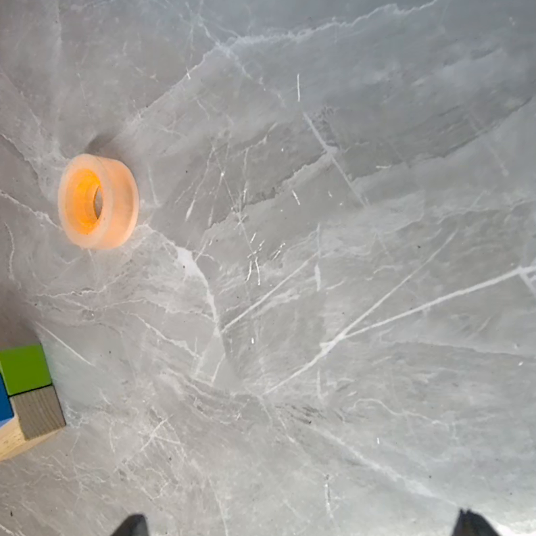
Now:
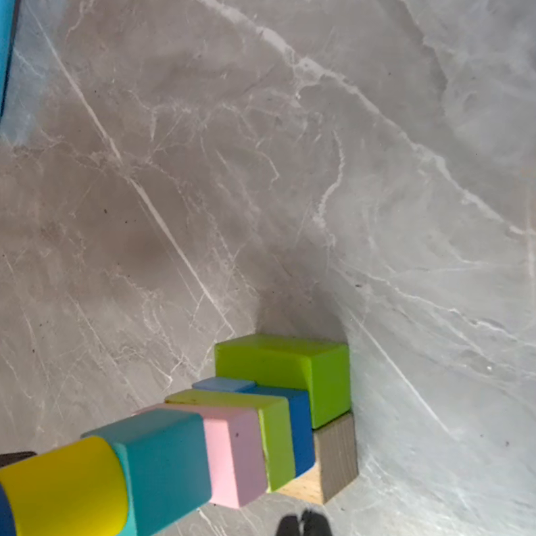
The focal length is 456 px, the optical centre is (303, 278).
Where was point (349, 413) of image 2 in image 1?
[49, 385]
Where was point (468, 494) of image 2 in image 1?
[107, 395]
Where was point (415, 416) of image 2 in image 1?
[76, 365]
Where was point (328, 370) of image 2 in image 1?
[19, 358]
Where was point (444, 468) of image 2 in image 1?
[95, 387]
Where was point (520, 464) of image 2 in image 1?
[117, 360]
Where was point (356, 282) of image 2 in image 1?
[34, 302]
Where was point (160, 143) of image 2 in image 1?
out of view
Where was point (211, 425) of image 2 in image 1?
out of view
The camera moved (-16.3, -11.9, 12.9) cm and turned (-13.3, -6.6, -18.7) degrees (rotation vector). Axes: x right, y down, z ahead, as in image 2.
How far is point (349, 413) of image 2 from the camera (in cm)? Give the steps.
Same point in image 1: (49, 385)
Lens distortion: small, but non-square pixels can throw off triangulation
Depth by eye ≈ 21.1 cm
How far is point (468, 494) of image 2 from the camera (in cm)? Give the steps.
Same point in image 1: (107, 395)
Lens distortion: small, but non-square pixels can throw off triangulation
Depth by eye ≈ 18.2 cm
